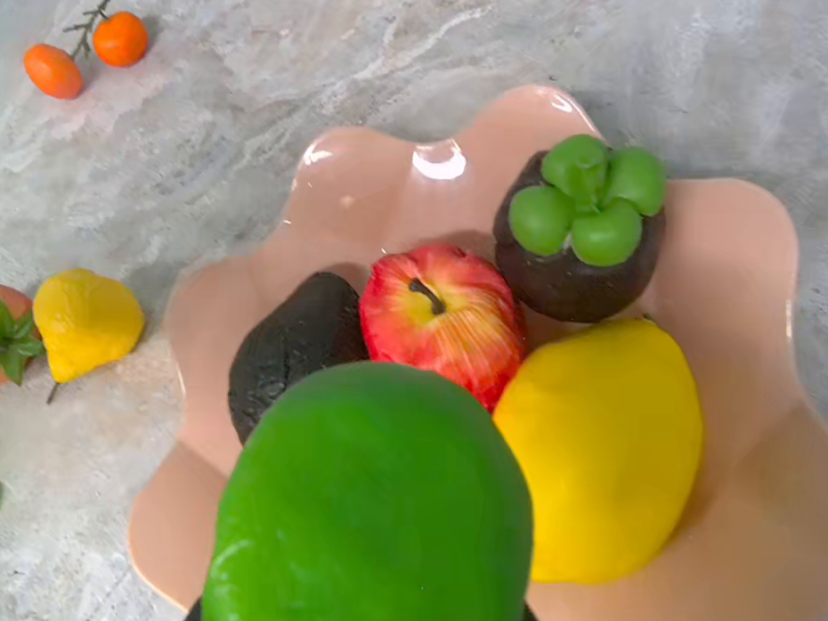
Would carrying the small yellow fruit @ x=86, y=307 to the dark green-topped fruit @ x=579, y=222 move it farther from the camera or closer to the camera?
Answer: closer
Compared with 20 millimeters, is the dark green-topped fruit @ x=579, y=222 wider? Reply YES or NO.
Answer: YES
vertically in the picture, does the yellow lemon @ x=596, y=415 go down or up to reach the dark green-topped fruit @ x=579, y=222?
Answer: up
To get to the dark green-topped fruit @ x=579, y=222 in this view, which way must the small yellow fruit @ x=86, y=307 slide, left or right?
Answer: right
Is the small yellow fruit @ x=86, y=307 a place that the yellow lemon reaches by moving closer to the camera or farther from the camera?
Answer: farther
